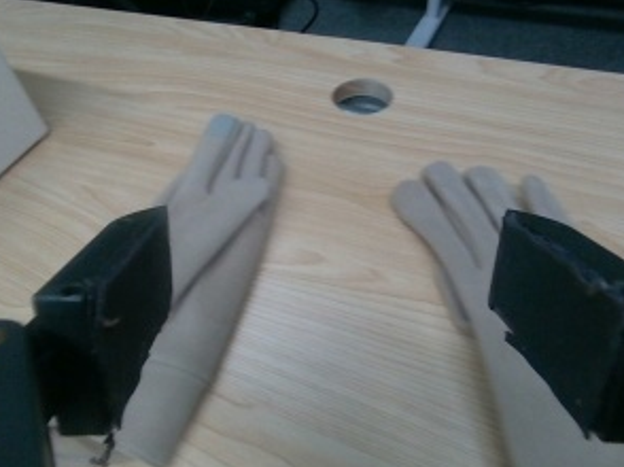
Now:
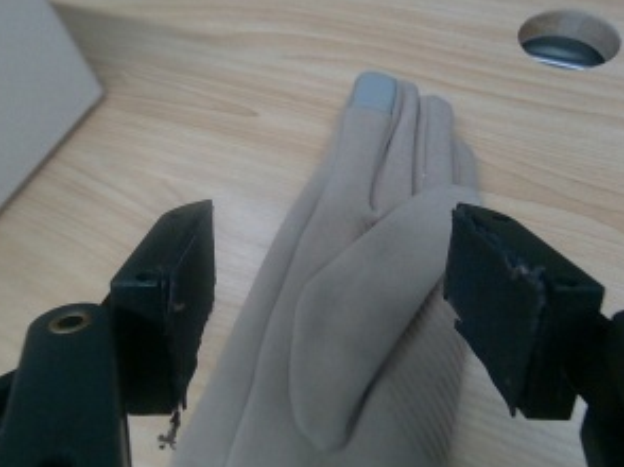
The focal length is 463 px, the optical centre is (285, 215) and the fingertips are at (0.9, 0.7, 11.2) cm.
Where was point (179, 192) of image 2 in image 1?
[94, 193]
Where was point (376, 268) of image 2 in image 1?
[200, 224]
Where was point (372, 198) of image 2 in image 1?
[209, 187]
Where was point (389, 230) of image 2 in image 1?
[212, 203]
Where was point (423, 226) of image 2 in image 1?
[233, 200]
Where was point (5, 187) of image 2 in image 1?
out of view
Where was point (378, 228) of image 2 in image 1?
[206, 202]
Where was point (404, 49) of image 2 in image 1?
[258, 103]
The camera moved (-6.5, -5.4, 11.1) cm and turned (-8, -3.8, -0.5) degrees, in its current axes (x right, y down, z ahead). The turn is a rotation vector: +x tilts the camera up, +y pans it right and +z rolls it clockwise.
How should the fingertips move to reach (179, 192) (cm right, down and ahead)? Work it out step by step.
Match in image 1: (94, 193)
Lens distortion: small
Without the rotation = (94, 193) rotated by (8, 3.8, 0.5) degrees = (127, 127)
Parallax in y = 127 - 192 = -65 px
Pixels from centre = 127 - 215 = -88 px
Depth = (focal length * move down - pixels from centre * move ahead) / parallax = (463 * (-5.4) - (-88) * 11.1) / (-65) = (-2500.2 - (-976.8)) / (-65) = -1523.4 / (-65) = 23.4 cm
Right of the camera = (x - centre x) * depth / focal length = (179 - 285) * 23.4 / 463 = -5.4 cm
Down from the camera = (y - centre y) * depth / focal length = (192 - 215) * 23.4 / 463 = -1.2 cm
From the fingertips = (right, down, depth) - fingertips = (-5.4, -1.2, 23.4) - (0.9, 0.7, 11.2) = (-6.3, -1.9, 12.2) cm
Between the fingers? no
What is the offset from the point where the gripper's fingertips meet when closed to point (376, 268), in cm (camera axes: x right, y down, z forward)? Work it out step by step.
Match in image 1: (200, 224)
Lens distortion: small
Without the rotation = (200, 224) rotated by (8, 3.8, 0.5) degrees = (231, 159)
Parallax in x = 231 - 376 = -145 px
Pixels from centre = 231 - 285 = -54 px
Depth = (focal length * move right - pixels from centre * move ahead) / parallax = (463 * (-6.5) - (-54) * 11.1) / (-145) = (-3009.5 - (-599.4)) / (-145) = -2410.1 / (-145) = 16.6 cm
Right of the camera = (x - centre x) * depth / focal length = (376 - 285) * 16.6 / 463 = 3.3 cm
Down from the camera = (y - centre y) * depth / focal length = (268 - 215) * 16.6 / 463 = 1.9 cm
From the fingertips = (right, down, depth) - fingertips = (3.3, 1.9, 16.6) - (0.9, 0.7, 11.2) = (2.4, 1.2, 5.4) cm
Between the fingers? no
